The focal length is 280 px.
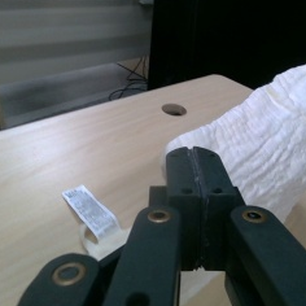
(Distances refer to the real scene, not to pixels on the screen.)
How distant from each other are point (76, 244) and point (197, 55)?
121.0 cm

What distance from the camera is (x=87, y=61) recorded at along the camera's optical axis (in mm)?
1660

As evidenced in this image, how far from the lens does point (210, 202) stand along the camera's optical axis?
0.252ft

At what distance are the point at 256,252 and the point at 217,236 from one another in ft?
0.067

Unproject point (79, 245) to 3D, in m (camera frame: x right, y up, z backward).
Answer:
(-0.076, -0.096, -0.294)

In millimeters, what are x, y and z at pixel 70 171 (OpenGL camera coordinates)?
(-110, -25, -381)

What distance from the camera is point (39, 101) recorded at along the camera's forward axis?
1.762m

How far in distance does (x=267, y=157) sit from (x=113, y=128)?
324 millimetres

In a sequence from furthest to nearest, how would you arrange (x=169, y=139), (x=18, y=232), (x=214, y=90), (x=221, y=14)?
(x=221, y=14) > (x=214, y=90) > (x=169, y=139) > (x=18, y=232)

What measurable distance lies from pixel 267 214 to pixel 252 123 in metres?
0.151

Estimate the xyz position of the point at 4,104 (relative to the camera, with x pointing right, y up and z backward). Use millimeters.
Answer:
(-872, 286, -1684)

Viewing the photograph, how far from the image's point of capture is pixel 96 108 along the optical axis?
1.704 feet

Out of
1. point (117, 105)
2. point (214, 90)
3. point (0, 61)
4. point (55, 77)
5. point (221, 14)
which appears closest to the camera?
point (117, 105)

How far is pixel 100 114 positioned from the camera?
505 mm

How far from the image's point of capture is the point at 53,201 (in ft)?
1.103

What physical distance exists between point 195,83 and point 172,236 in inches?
25.04

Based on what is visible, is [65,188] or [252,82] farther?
[252,82]

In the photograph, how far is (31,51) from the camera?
1.403 m

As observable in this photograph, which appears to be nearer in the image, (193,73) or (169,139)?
(169,139)

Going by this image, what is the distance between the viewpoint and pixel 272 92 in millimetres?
241

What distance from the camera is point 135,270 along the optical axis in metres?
0.054

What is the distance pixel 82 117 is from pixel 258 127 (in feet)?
1.142

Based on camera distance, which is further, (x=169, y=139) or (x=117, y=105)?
(x=117, y=105)
